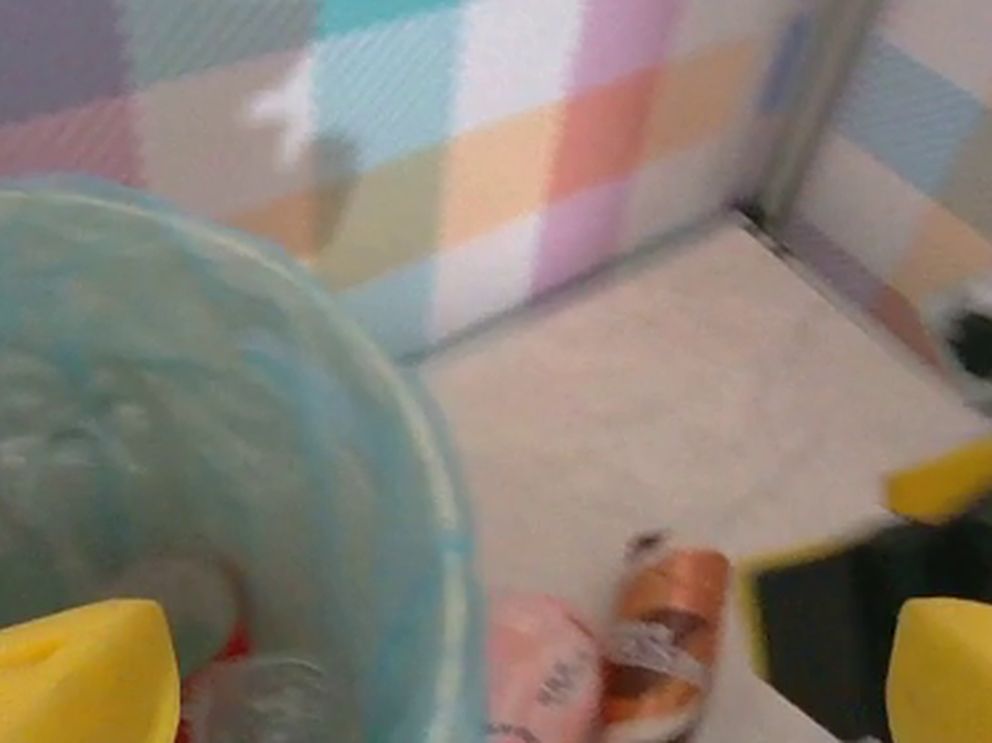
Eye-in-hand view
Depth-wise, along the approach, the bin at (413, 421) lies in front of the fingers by 16.4 centimetres.
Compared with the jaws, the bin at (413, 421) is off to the left.
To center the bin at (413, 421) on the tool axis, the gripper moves 3.0 centimetres left and 8.9 centimetres down.
